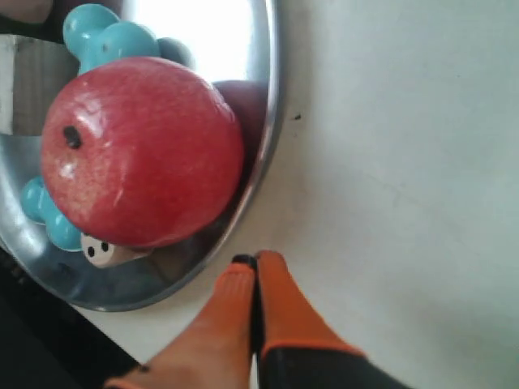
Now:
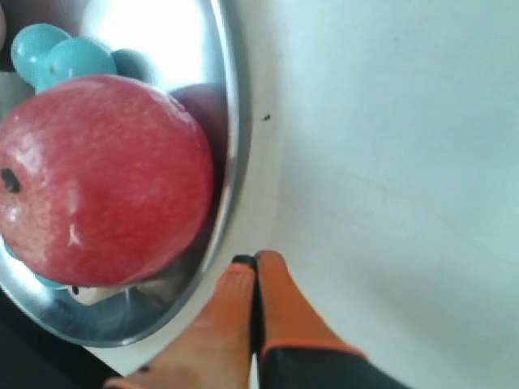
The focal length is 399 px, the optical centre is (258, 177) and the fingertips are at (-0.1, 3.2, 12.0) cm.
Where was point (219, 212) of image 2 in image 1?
[244, 196]
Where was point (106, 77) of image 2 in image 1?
[163, 60]
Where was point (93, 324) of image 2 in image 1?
[96, 289]
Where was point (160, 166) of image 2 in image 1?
[207, 144]
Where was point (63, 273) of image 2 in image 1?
[105, 227]
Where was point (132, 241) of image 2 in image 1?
[173, 206]
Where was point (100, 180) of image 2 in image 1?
[158, 148]
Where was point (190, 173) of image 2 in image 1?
[229, 155]
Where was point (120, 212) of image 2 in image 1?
[169, 179]
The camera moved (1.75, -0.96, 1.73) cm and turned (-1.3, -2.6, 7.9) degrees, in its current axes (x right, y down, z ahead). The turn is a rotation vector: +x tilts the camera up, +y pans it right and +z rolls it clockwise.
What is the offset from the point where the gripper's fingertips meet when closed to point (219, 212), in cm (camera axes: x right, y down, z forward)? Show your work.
In image 1: (244, 196)
Lens distortion: small
Without the rotation = (244, 196) rotated by (1.3, 2.6, -7.9) degrees = (264, 187)
Parallax in x = 264 - 219 = 45 px
Pixels from centre = 264 - 258 = 6 px
Depth = (focal length * move right - pixels from centre * move ahead) / parallax = (399 * 1.75 - 6 * 1.73) / 45 = (698.25 - 10.38) / 45 = 687.87 / 45 = 15.3 cm
Right of the camera = (x - centre x) * depth / focal length = (219 - 258) * 15.3 / 399 = -1.5 cm
Down from the camera = (y - centre y) * depth / focal length = (212 - 177) * 15.3 / 399 = 1.3 cm
From the fingertips = (right, down, depth) - fingertips = (-1.5, 1.3, 15.3) - (-0.1, 3.2, 12.0) = (-1.4, -1.9, 3.3) cm
Between the fingers? no
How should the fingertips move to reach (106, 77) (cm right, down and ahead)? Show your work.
In image 1: (163, 60)
Lens distortion: small
Without the rotation = (163, 60) rotated by (1.3, 2.6, -7.9) degrees = (166, 64)
Parallax in x = 166 - 106 = 60 px
Pixels from centre = 166 - 258 = -92 px
Depth = (focal length * move right - pixels from centre * move ahead) / parallax = (399 * 1.75 - (-92) * 1.73) / 60 = (698.25 - (-159.16)) / 60 = 857.41 / 60 = 14.3 cm
Right of the camera = (x - centre x) * depth / focal length = (106 - 258) * 14.3 / 399 = -5.4 cm
Down from the camera = (y - centre y) * depth / focal length = (77 - 177) * 14.3 / 399 = -3.6 cm
From the fingertips = (right, down, depth) - fingertips = (-5.4, -3.6, 14.3) - (-0.1, 3.2, 12.0) = (-5.3, -6.8, 2.3) cm
Between the fingers? no
